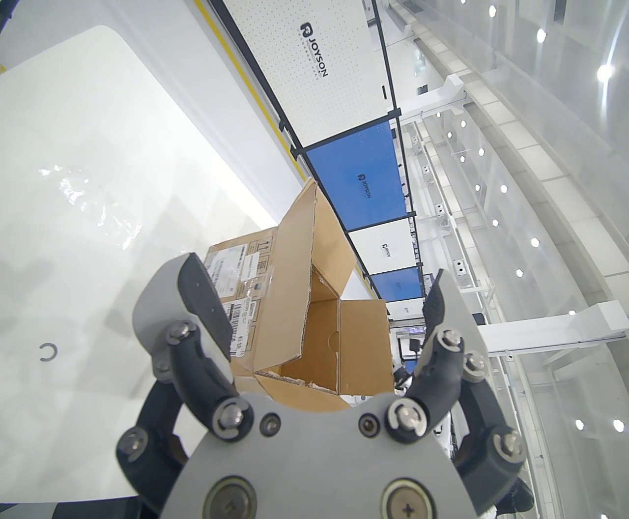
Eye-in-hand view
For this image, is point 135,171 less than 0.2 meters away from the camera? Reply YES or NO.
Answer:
NO
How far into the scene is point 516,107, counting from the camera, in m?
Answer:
5.09
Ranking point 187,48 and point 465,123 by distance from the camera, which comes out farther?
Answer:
point 465,123
